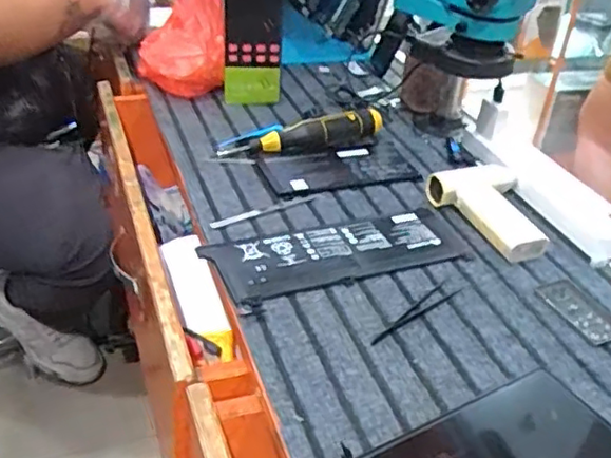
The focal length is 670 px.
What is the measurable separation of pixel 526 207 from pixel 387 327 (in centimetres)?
29.9

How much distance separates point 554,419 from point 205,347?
541 mm

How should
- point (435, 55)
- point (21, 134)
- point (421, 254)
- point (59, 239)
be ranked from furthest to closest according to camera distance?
1. point (21, 134)
2. point (59, 239)
3. point (435, 55)
4. point (421, 254)

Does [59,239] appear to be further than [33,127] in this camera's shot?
No

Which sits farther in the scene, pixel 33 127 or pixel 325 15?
pixel 325 15

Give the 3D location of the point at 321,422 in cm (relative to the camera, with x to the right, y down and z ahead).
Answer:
(1.2, 14.4, 50.7)

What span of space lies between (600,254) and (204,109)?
57.6 centimetres

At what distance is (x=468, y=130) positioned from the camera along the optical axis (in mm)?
914

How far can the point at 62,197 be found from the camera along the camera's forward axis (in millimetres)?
1096

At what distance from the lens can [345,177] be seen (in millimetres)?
807

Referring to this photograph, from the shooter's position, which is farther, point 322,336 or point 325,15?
point 325,15

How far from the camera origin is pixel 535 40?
1.789 m

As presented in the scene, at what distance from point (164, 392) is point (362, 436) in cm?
110.0

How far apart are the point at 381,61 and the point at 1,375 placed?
112.4cm

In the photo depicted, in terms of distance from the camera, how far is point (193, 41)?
36.63 inches

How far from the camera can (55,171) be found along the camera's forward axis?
3.644ft

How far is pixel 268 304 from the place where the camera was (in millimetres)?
606

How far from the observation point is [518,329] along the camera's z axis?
611 mm

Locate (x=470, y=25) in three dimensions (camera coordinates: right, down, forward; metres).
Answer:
(0.188, -0.232, 0.760)

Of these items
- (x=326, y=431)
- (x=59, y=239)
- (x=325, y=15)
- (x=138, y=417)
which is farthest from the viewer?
(x=138, y=417)

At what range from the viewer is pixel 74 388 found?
1.518 m

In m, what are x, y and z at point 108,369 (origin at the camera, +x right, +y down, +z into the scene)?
(-0.447, 0.318, 1.515)

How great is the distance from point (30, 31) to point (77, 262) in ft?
1.208
